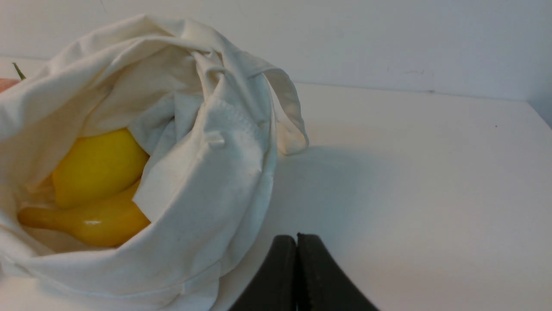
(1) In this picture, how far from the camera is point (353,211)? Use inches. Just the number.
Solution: 13.3
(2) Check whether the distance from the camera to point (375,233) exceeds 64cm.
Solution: no
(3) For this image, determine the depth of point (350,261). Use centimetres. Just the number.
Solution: 29.3
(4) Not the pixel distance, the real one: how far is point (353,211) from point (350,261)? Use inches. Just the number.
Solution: 2.2
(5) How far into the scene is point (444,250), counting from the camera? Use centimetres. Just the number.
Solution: 10.9
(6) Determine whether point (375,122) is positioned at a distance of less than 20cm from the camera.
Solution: no
